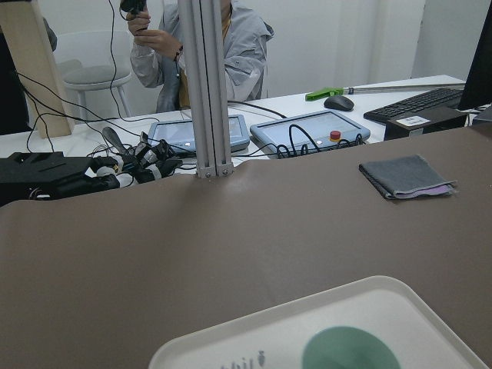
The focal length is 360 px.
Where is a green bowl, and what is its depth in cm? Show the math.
Location: (339, 347)
Edges: (305, 347), (388, 347)
Apparent size = 388 - 305 = 83 px
Physical size ≈ 8.5 cm
Distance = focal length · physical size / apparent size = 360 · 8.5 / 83 = 36.9 cm
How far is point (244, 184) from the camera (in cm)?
65.2
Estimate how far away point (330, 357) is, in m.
0.36
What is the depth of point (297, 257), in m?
0.49
